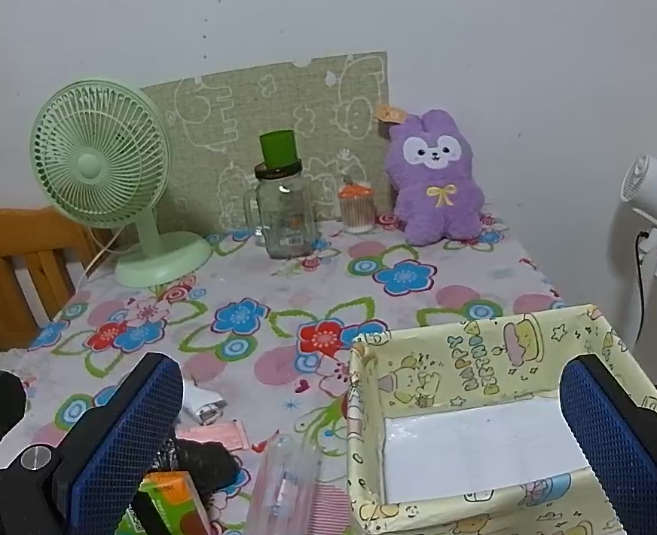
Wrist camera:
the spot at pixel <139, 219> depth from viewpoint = 27.9 inches
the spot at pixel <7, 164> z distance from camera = 31.0 inches
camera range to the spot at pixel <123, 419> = 3.4 inches
